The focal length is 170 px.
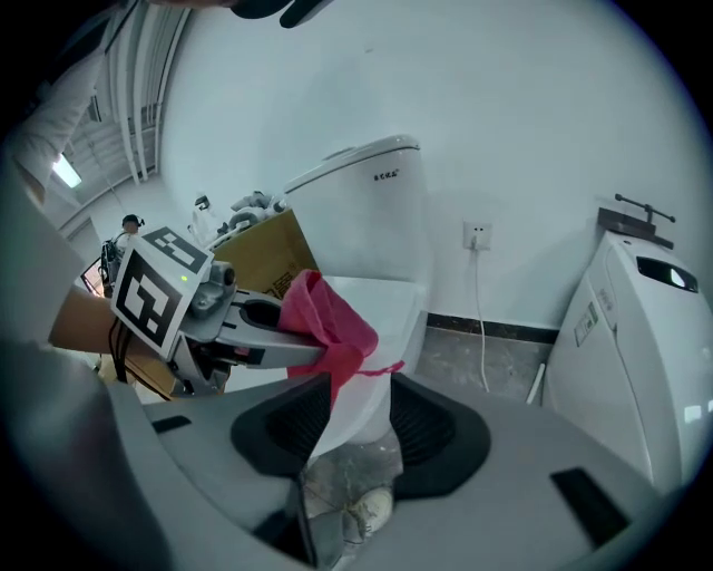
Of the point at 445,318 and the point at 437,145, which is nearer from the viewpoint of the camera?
the point at 437,145

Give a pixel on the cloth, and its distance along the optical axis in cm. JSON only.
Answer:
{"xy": [323, 319], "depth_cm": 17.4}

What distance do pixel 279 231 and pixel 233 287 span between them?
473 millimetres

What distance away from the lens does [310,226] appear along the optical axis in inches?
18.87

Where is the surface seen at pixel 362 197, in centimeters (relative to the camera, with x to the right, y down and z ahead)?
(1.0, -20.0, 34.2)

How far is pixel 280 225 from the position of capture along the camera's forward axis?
0.556m

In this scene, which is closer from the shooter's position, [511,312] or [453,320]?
[511,312]

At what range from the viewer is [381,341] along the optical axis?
0.970 feet

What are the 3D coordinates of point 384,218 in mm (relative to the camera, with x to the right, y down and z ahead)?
(58, -155, 348)

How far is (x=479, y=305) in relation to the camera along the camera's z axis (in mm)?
576

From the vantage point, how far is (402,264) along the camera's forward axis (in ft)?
1.314

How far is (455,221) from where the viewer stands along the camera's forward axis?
462 millimetres

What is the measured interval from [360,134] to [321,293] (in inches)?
21.67

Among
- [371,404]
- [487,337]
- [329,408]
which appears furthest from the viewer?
[487,337]

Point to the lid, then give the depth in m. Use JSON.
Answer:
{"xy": [389, 308], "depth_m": 0.344}

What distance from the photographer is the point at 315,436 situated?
3.33 inches

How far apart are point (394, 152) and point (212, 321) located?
14.37 inches

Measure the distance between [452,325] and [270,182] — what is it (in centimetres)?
113.4

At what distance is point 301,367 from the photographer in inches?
6.32
